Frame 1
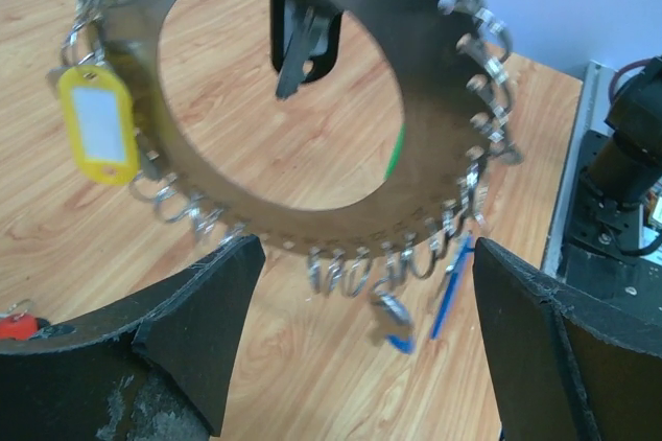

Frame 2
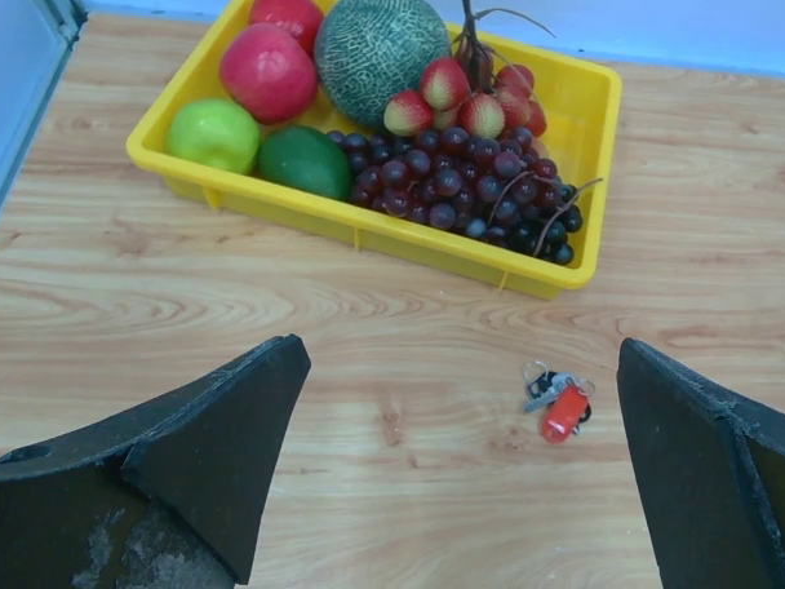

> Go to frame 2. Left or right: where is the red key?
Right
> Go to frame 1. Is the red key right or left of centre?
Left
